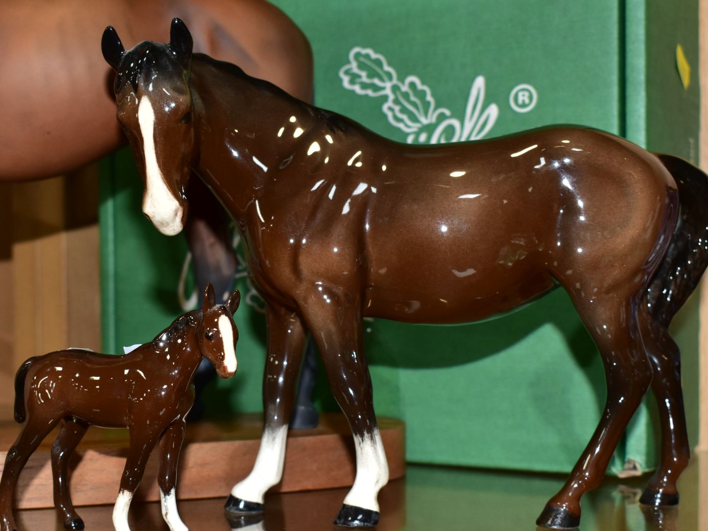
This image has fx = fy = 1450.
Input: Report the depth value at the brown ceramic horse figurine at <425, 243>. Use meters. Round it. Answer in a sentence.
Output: It's about 0.61 metres away.
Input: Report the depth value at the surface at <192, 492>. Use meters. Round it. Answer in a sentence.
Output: It's about 0.68 metres away.
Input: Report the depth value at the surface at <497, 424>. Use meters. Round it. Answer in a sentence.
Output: It's about 0.74 metres away.
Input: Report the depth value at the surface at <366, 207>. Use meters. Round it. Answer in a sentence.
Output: It's about 0.62 metres away.
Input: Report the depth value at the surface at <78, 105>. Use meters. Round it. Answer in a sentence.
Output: It's about 0.68 metres away.
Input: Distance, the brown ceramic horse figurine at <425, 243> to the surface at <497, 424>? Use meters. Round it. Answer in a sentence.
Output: They're about 0.17 metres apart.
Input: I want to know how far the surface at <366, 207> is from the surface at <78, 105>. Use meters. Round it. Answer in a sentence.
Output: I get 0.16 metres.
